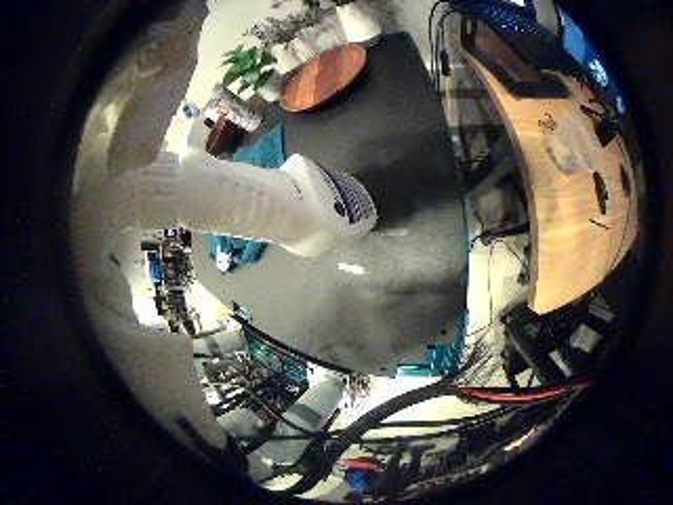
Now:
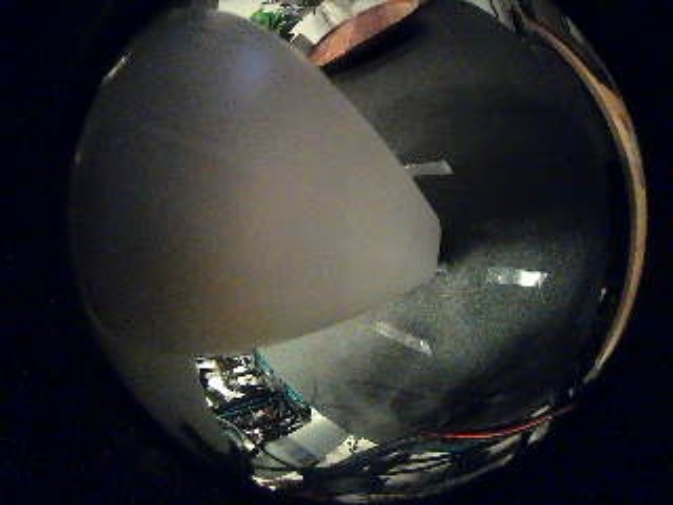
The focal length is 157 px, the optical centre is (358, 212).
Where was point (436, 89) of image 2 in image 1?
[363, 142]
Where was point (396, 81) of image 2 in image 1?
[342, 133]
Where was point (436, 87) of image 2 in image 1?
[363, 141]
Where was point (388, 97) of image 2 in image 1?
[337, 145]
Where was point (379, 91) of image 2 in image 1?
[333, 140]
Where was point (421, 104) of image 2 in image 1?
[354, 152]
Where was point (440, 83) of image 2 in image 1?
[365, 137]
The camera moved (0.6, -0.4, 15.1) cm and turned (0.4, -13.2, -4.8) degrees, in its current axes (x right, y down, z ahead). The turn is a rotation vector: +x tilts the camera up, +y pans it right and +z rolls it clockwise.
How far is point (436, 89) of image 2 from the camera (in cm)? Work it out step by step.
In image 1: (363, 142)
Lens distortion: too large to triangulate
Estimated depth ≈ 11.9 cm
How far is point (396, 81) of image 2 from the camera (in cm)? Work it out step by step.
In image 1: (342, 133)
Lens distortion: too large to triangulate
Estimated depth ≈ 14.8 cm
